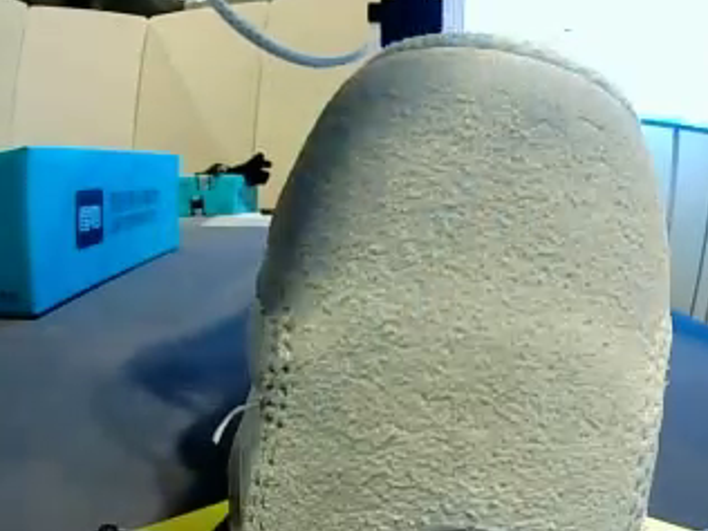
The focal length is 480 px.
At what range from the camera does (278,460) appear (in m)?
0.07

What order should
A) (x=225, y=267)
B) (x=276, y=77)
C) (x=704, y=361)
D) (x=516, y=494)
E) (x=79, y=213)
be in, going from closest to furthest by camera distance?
(x=516, y=494), (x=704, y=361), (x=79, y=213), (x=225, y=267), (x=276, y=77)

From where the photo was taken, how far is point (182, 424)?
0.646 feet

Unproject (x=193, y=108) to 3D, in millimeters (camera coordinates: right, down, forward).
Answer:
(-923, -904, 2500)

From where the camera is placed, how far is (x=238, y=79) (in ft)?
7.95

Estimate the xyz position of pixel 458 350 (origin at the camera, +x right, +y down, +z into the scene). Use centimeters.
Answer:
(1.6, 1.3, 7.0)

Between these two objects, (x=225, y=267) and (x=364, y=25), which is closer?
(x=225, y=267)

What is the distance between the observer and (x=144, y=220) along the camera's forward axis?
557 millimetres

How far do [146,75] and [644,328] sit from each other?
3.02m

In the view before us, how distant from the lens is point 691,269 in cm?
196.8

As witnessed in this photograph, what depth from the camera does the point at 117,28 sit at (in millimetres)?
2293

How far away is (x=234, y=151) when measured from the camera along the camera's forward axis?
2.50 meters

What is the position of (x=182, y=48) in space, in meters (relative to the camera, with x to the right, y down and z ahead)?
(-1.027, -1.286, 2.452)

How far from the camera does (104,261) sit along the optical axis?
457 mm

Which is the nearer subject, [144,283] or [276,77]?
[144,283]

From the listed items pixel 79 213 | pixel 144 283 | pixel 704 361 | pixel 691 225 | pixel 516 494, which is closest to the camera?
pixel 516 494

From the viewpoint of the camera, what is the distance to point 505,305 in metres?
0.07

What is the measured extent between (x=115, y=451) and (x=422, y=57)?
182mm

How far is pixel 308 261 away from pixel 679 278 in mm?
2522

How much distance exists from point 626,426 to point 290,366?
5.7 centimetres

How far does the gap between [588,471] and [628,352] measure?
21 mm

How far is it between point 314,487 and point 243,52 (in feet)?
8.85

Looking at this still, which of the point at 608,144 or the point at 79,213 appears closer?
the point at 608,144
